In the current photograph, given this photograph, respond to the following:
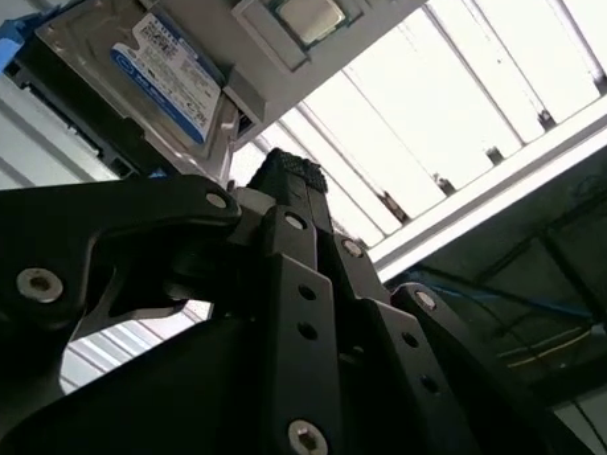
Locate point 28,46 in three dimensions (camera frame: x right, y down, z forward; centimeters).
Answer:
(-10.2, -6.7, 18.3)

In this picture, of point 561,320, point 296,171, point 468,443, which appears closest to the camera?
point 468,443

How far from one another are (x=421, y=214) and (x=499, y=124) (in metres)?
0.087

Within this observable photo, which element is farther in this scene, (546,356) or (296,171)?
(546,356)

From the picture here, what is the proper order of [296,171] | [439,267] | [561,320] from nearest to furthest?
[296,171] < [439,267] < [561,320]

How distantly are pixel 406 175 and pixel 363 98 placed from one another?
7.0cm

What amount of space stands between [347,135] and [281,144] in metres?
0.048

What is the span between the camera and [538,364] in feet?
5.459

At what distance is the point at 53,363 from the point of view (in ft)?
0.235

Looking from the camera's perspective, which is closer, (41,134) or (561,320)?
(41,134)

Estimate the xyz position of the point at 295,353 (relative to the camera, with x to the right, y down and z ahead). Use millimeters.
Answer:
(-1, 18, 78)

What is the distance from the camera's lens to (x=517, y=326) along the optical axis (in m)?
1.578

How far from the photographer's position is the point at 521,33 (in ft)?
1.126

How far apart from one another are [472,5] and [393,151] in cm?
10.7

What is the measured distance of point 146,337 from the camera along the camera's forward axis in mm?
484

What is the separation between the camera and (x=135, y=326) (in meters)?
0.475

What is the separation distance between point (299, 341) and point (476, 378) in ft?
0.136

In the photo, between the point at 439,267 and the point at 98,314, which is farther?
the point at 439,267

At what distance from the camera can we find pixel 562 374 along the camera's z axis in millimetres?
1660

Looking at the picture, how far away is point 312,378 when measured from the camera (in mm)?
75

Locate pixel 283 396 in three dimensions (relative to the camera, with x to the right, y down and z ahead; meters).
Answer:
(-0.003, 0.022, 0.069)

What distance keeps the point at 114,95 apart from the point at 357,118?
8.07 inches

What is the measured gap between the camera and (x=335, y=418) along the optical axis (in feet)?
0.230
